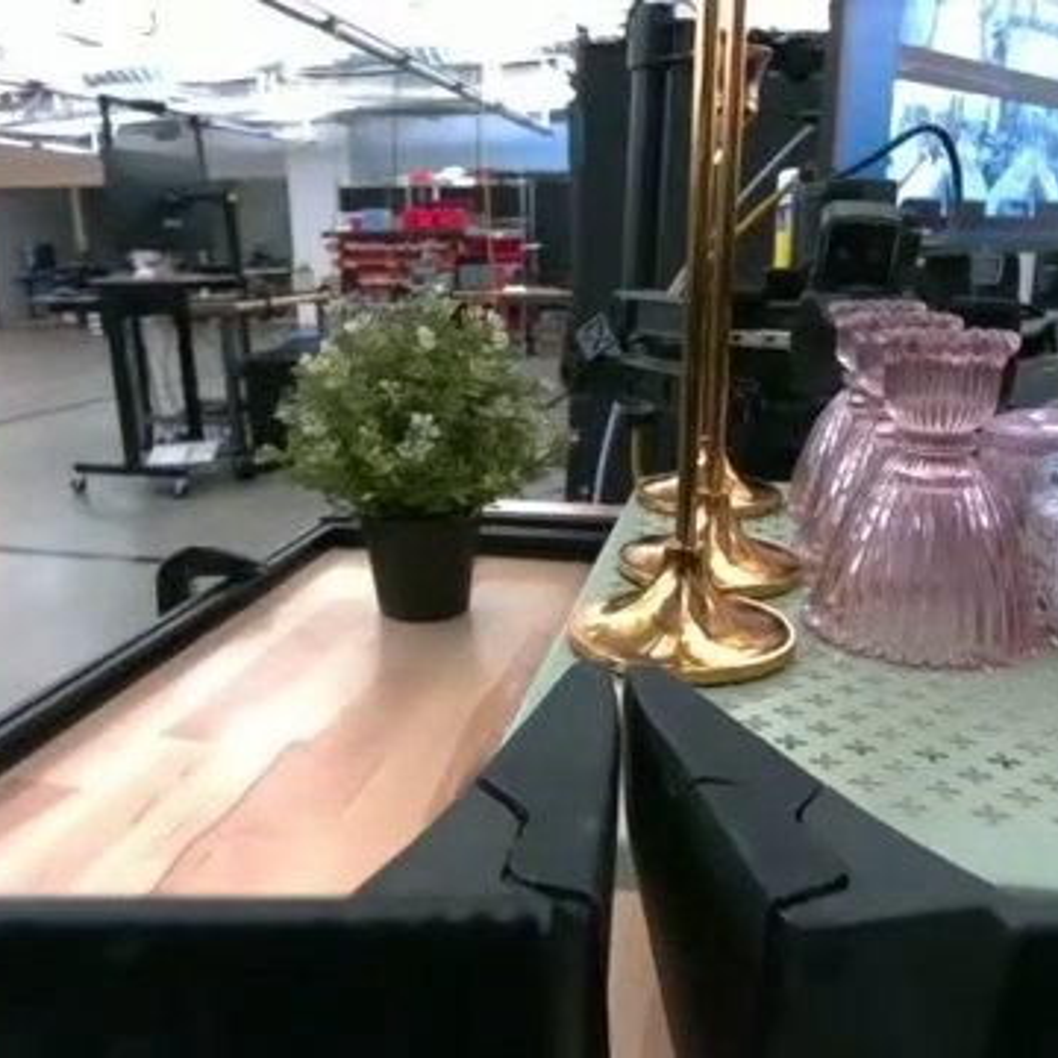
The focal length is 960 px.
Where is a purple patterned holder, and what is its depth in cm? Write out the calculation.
Pixel: (921, 601)
Endpoints: (908, 332), (921, 661)
Size in the image = sqrt((921 - 908)**2 + (661 - 332)**2) = 329 px
True size ~ 9.8 cm
Distance = focal length * true size / size in the image = 960 * 9.8 / 329 = 28.6 cm
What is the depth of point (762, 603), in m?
0.330
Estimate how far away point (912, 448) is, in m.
0.295
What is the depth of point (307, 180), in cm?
461.3
